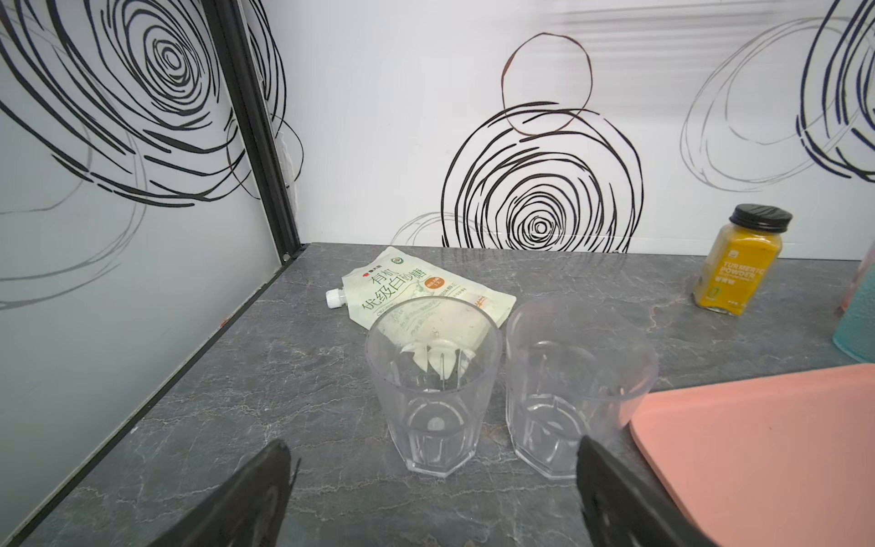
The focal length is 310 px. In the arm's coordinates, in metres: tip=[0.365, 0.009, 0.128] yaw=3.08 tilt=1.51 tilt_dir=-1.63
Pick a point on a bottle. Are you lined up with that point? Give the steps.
Bottle: pixel (745, 249)
Going straight down, the gripper lands: below the image
Error right in the image ≈ 0.316 m
Error up in the image ≈ 0.221 m
Image right, in the arm's axes = (cos(yaw), sin(yaw)) = (cos(3.08), sin(3.08)) = (-0.998, 0.062)
Image up, in the arm's axes = (-sin(yaw), cos(yaw)) = (-0.062, -0.998)
Move = error right × image right + error up × image up = 0.316 × (-0.998, 0.062) + 0.221 × (-0.062, -0.998) = (-0.329, -0.201) m
Goal = tip + move = (0.365, 0.009) + (-0.329, -0.201) = (0.036, -0.192) m
Length of the move = √((-0.329)² + (-0.201)²) = 0.386 m
Lined up (within 0.02 m)? 0.386 ≥ 0.02, so no
